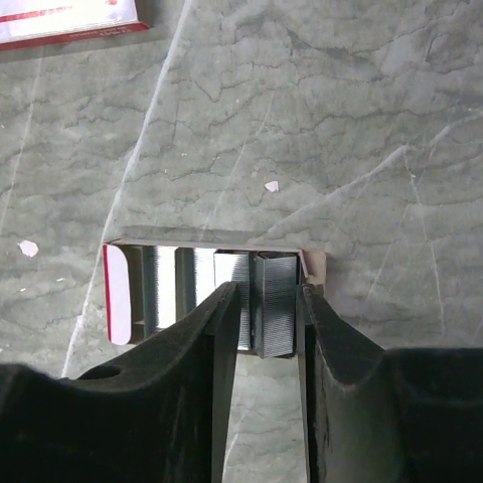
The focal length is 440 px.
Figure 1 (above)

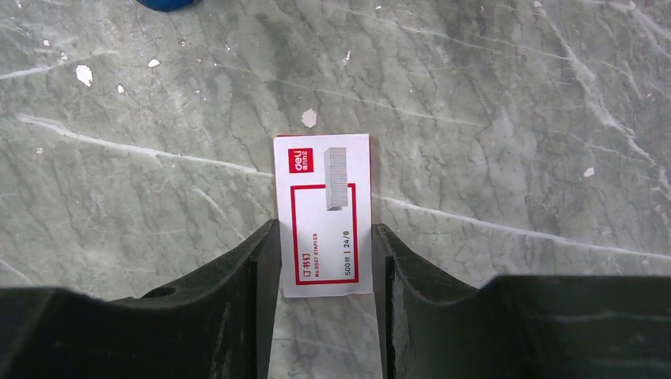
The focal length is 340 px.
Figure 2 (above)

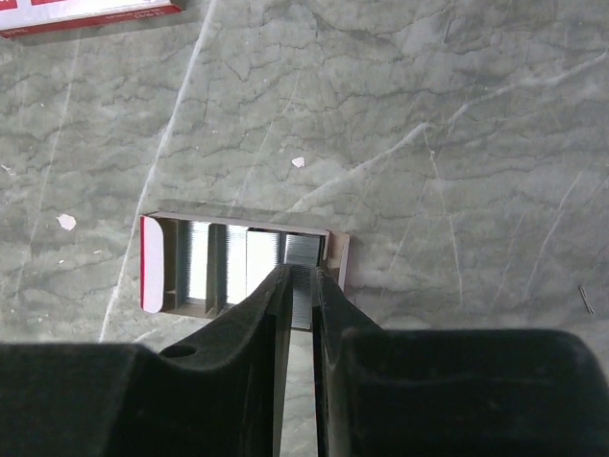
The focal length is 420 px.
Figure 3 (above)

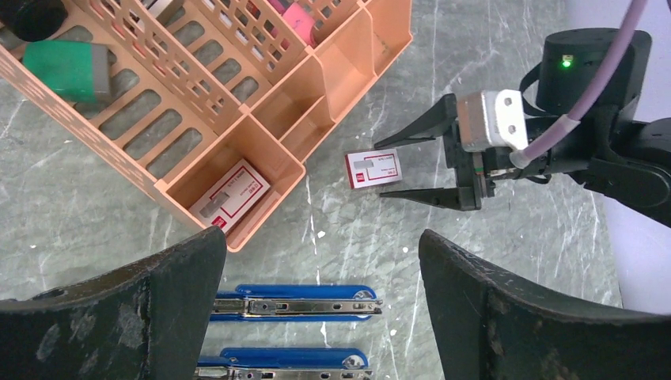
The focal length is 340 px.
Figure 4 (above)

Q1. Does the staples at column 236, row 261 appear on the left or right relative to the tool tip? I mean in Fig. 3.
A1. left

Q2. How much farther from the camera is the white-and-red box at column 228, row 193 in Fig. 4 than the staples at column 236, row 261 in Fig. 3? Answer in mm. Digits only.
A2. 148

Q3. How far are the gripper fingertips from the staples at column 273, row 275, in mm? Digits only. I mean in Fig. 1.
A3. 8

